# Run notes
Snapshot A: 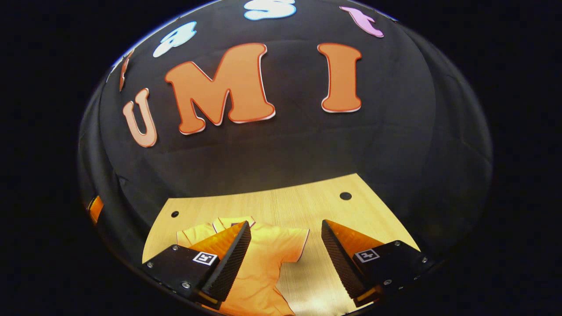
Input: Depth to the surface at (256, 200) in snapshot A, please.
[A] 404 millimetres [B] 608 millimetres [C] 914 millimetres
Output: [B]
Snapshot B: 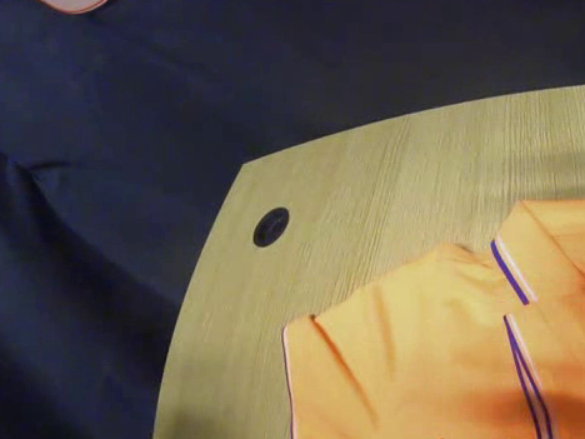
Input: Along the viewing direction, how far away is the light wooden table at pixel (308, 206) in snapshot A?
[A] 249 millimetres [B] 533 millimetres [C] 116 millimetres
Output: [B]
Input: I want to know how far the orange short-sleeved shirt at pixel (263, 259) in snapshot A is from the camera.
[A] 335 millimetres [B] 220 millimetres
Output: [A]
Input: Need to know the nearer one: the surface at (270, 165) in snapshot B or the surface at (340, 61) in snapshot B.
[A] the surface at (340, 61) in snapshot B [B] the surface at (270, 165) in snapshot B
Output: [A]
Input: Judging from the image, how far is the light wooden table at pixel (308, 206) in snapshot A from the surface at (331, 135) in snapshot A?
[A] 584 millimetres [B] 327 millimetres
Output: [B]
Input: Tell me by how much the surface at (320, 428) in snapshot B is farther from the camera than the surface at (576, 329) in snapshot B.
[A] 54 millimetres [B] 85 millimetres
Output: [B]
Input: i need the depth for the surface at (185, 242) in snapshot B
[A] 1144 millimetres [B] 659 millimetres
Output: [B]
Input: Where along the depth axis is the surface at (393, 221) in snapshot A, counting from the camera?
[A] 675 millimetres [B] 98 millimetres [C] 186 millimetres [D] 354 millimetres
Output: [D]
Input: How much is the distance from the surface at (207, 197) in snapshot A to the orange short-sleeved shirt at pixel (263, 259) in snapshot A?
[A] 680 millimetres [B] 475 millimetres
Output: [B]
